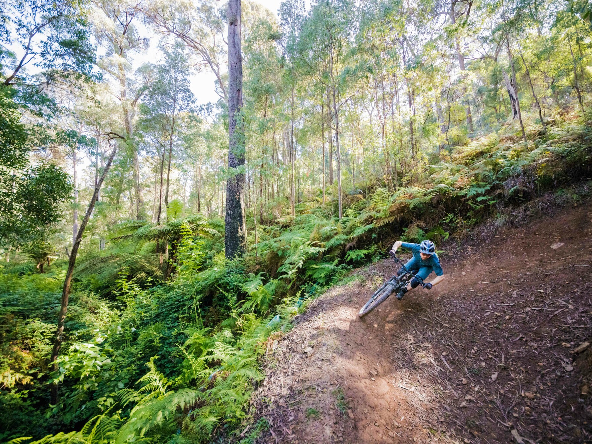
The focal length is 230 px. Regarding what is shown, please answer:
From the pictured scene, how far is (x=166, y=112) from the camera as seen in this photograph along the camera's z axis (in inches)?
566

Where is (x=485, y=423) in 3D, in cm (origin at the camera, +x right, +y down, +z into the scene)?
(208, 221, 247)

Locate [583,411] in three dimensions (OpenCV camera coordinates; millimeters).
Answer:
(2835, 1869, 2207)

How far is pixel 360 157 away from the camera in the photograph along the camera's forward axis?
62.1ft

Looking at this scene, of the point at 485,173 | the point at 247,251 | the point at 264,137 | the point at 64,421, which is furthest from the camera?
the point at 264,137

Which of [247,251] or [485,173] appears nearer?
[485,173]

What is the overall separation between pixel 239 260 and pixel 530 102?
2194 centimetres

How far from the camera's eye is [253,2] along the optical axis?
16611mm

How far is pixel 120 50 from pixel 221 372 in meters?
25.4

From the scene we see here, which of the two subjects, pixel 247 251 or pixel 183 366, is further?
pixel 247 251

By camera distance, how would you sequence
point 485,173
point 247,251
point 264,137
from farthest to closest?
point 264,137 → point 247,251 → point 485,173

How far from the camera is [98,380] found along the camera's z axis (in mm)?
4374

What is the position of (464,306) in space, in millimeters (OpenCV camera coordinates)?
(3146, 1576, 4198)

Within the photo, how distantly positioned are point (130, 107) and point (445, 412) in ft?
75.5

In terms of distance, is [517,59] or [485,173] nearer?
[485,173]

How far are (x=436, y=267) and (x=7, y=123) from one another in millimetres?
10226

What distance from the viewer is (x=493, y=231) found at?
18.5ft

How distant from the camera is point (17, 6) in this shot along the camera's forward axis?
6.48 m

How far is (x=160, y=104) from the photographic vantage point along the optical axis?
14.0 meters

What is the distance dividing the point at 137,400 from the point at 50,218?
6014 mm

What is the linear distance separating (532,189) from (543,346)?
4412mm

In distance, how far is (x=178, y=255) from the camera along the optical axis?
252 inches

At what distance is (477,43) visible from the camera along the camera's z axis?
326 inches
